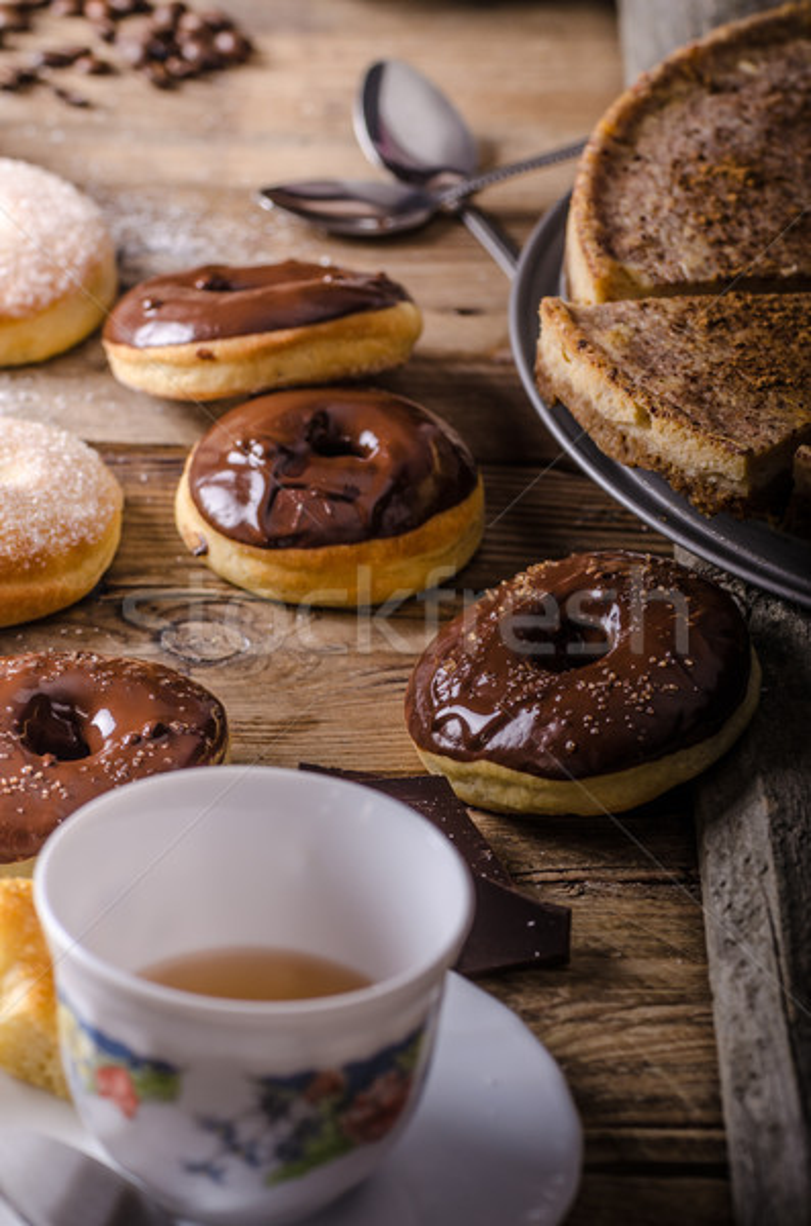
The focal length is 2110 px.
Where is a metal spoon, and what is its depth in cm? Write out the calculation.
Pixel: (391, 199)
Edge pixels: (260, 203), (579, 150)
Apparent size = √((579 - 260)² + (203 - 150)²) = 323 px
True size ≈ 12.0 cm
Depth = focal length × true size / apparent size = 2110 × 12.0 / 323 = 78.4 cm
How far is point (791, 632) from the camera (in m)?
0.573
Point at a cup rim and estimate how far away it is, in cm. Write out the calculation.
Pixel: (225, 1002)
Edge pixels: (37, 900), (470, 924)
Apparent size = √((470 - 37)² + (924 - 900)²) = 434 px
True size ≈ 8.0 cm
Depth = focal length × true size / apparent size = 2110 × 8.0 / 434 = 38.9 cm
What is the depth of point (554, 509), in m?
0.660
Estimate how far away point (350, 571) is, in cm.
60.4
